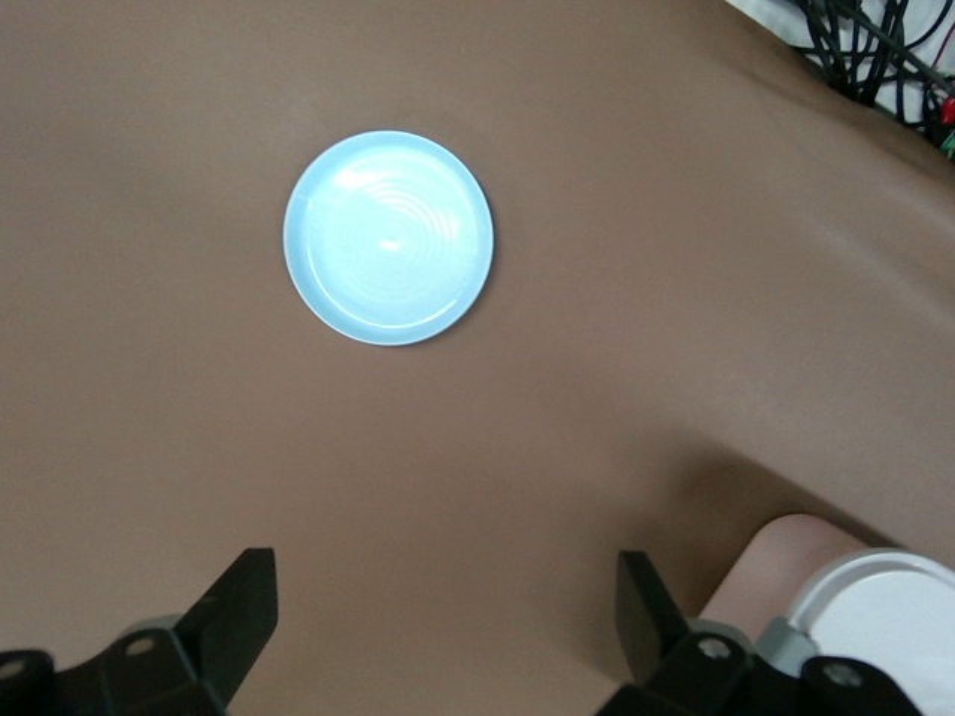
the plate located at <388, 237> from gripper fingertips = 41 centimetres
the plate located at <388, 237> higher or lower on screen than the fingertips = higher
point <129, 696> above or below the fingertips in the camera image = below
